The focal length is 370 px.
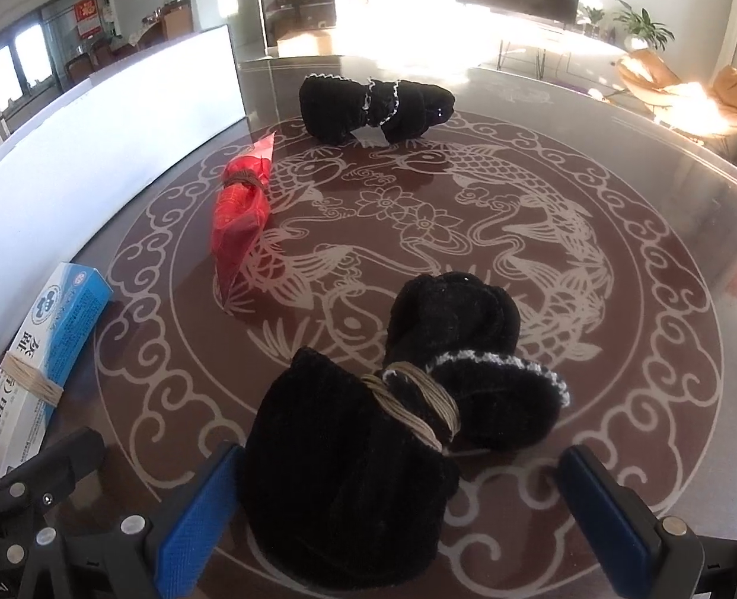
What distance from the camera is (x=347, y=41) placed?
2.37m

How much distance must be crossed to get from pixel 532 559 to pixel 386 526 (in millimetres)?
53

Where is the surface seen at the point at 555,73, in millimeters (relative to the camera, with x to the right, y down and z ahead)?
(1202, -1580, 1892)

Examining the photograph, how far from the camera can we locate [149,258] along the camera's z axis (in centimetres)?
18.5

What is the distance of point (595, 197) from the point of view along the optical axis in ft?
0.65

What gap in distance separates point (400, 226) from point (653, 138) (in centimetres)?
33.8

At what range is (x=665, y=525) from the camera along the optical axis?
5.0 cm

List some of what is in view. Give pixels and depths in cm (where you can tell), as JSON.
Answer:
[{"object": "round brown glass table", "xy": [632, 301]}, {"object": "red packet", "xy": [239, 213], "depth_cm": 15.4}]

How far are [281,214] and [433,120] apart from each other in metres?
0.13

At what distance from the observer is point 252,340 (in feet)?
0.47

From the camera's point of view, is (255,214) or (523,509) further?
(255,214)

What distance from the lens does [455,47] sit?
213.6cm

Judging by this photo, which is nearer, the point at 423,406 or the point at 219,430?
the point at 423,406

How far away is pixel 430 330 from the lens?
0.10 metres

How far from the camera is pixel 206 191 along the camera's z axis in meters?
0.22

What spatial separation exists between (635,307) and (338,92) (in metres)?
0.22

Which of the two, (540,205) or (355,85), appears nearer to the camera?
(540,205)

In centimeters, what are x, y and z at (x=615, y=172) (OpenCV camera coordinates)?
(18.5, -10.4, 22.1)
